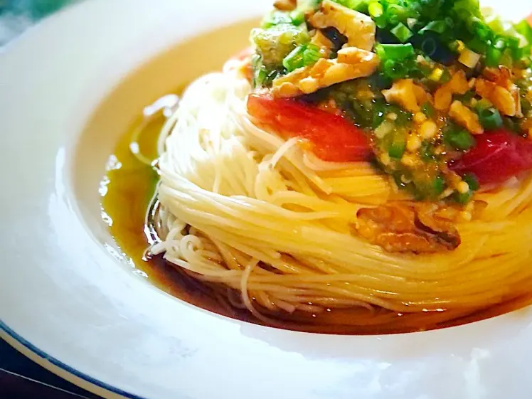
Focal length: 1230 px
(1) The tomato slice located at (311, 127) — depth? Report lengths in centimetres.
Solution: 37 cm.
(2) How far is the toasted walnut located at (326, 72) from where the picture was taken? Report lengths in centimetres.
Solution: Approximately 36 cm.
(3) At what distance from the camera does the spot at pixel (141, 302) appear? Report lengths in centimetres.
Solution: It's roughly 33 cm from the lens.
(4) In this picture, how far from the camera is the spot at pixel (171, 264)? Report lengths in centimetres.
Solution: It's roughly 37 cm from the lens.
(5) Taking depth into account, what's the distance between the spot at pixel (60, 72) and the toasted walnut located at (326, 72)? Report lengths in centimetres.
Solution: It comes to 10 cm.
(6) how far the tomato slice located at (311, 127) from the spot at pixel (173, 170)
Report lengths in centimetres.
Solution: Just about 5 cm.
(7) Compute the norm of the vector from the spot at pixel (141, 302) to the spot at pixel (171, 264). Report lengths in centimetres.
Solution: 4 cm or so.
